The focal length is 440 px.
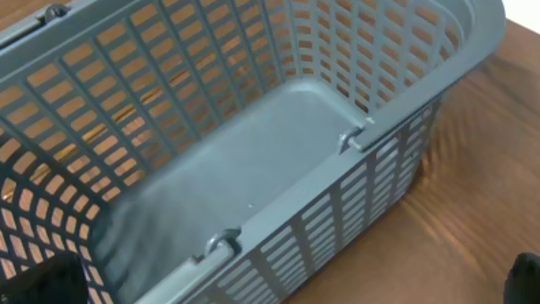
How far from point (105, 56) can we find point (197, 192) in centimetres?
21.5

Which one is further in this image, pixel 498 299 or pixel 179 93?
pixel 179 93

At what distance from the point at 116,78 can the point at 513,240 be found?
456 mm

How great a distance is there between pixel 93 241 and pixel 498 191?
48.8 cm

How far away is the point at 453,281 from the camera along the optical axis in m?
0.472

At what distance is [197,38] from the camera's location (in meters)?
0.475

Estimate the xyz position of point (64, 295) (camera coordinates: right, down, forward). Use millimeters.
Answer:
(-43, 30, 97)

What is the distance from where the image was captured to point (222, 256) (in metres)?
0.239

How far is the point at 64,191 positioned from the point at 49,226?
0.225 feet

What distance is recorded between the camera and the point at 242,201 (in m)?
0.554

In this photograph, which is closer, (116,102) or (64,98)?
(64,98)

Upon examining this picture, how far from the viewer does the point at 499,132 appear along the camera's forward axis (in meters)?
0.550

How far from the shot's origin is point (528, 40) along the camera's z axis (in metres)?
0.616

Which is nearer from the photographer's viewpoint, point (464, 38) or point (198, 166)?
point (464, 38)

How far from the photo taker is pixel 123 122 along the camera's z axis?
486 mm

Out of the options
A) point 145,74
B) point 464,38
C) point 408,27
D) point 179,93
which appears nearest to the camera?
point 464,38

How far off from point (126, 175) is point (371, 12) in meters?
0.343

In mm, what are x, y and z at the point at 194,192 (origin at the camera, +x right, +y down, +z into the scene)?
(-95, 51, 572)

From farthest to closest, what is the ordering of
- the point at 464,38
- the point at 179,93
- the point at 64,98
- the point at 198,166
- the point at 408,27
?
the point at 198,166, the point at 179,93, the point at 64,98, the point at 408,27, the point at 464,38

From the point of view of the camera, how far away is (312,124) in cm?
59.2

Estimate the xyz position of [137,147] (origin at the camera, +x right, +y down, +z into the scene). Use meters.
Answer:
(-0.155, -0.006, 0.526)

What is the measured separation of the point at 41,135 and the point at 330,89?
35.1cm

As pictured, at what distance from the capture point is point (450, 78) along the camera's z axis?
0.274 m
